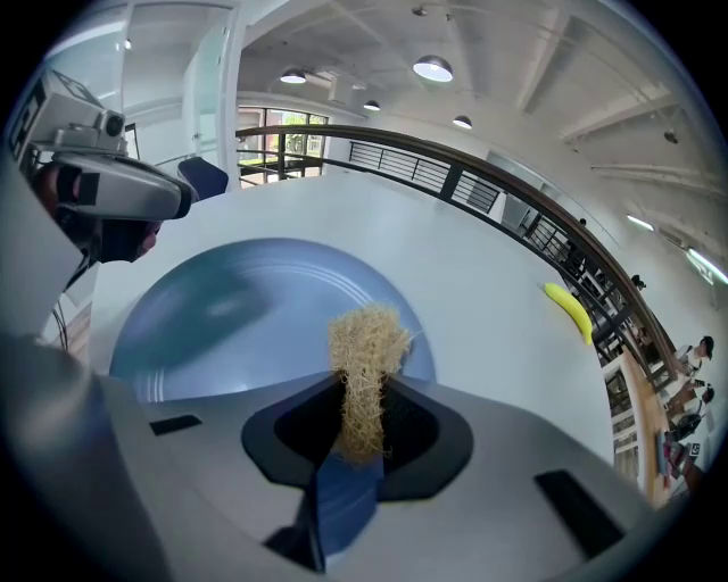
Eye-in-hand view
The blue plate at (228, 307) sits 14.9 cm from the camera.
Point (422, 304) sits 20.4 cm from the camera.
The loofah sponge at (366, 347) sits 10.3 cm from the camera.
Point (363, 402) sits 8.7 cm from the camera.
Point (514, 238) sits 62.2 cm from the camera.
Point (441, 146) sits 61.8 cm from the camera.
